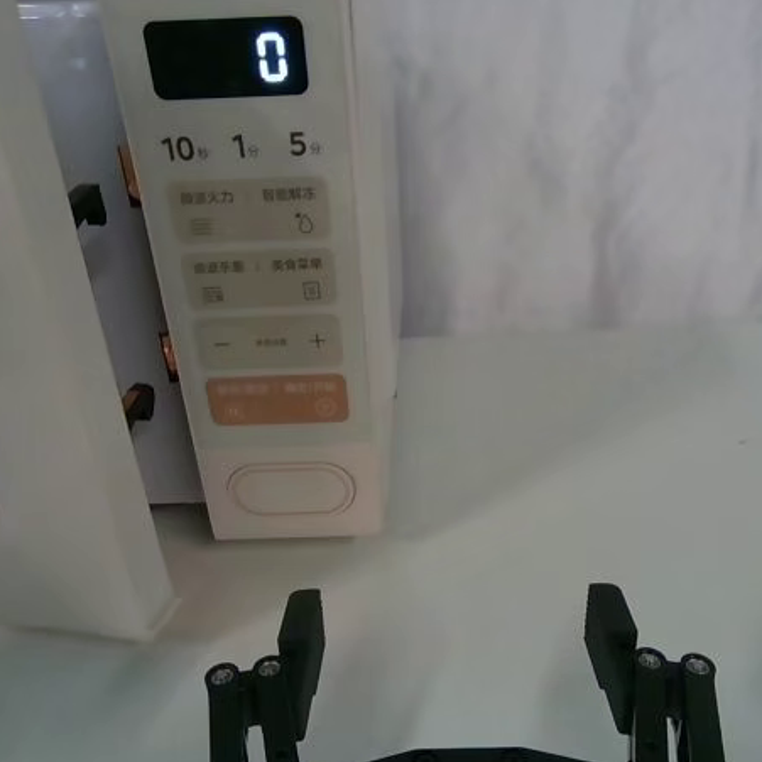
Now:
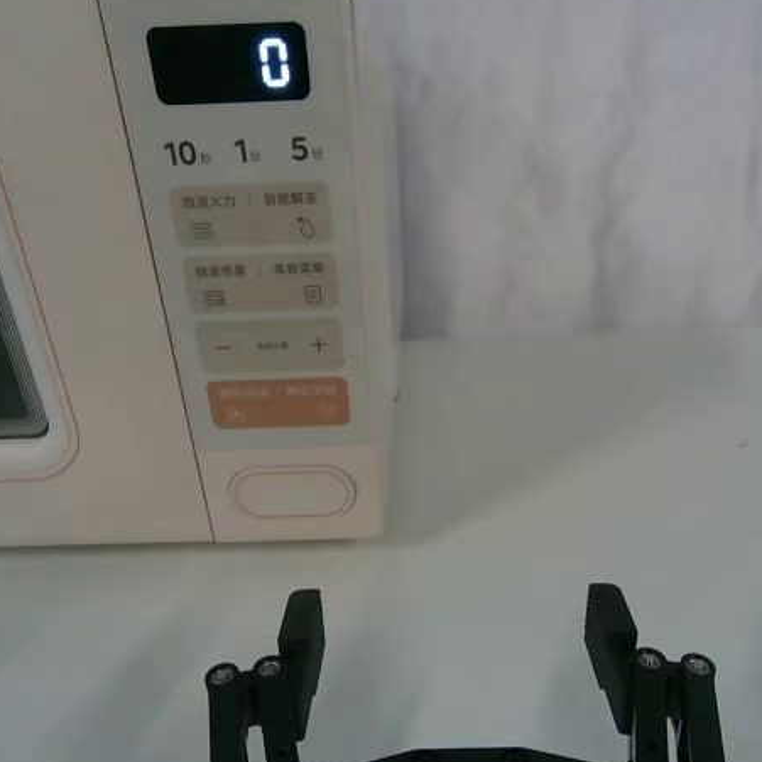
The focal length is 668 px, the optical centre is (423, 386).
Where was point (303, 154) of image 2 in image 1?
[301, 149]
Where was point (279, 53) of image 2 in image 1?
[277, 48]
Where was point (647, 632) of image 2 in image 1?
[647, 632]
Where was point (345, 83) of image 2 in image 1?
[344, 78]
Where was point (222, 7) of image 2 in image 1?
[219, 1]
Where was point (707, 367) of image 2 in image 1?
[707, 364]
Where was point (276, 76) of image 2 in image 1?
[273, 71]
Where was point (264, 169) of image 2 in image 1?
[262, 165]
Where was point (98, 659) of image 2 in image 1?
[97, 658]
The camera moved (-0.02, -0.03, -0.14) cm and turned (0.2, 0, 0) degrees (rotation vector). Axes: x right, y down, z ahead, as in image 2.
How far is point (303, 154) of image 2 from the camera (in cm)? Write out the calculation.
In image 1: (301, 149)
Lens distortion: small
Without the rotation = (301, 149) rotated by (-0.2, 0, 0) degrees = (301, 152)
Parallax in x = 301 - 303 = -2 px, too small to triangulate
Depth by eye: about 23.5 cm
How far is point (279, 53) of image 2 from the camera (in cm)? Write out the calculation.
In image 1: (277, 48)
Lens distortion: small
Without the rotation = (277, 48) rotated by (-0.2, 0, 0) degrees = (277, 51)
Parallax in x = 277 - 279 = -2 px, too small to triangulate
Depth by eye: about 22.0 cm
